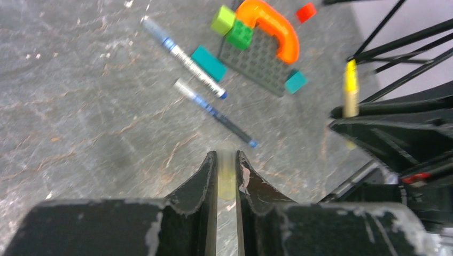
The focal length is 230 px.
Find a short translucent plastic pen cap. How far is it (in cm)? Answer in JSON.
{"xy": [153, 28], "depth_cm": 28.6}
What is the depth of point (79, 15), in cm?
24.3
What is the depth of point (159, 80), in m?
0.279
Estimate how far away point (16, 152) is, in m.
0.196
